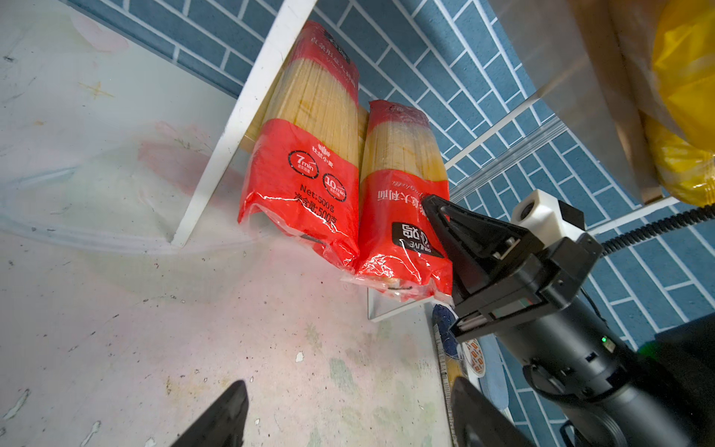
In camera coordinates, the spot at pixel (277, 218) has a depth of 0.142 m.
Depth-wise, the spot at pixel (485, 183) exceeds the spot at pixel (385, 347) by 0.355 m.
Relative to the camera, the spot at pixel (204, 28) sits at a depth of 0.374 m.
Measured from the camera, the spot at pixel (551, 271) is 0.137 m away.
The depth of the spot at pixel (393, 18) is 0.405 m.
From the look of it, the spot at pixel (263, 427) is 0.246 m from the camera.
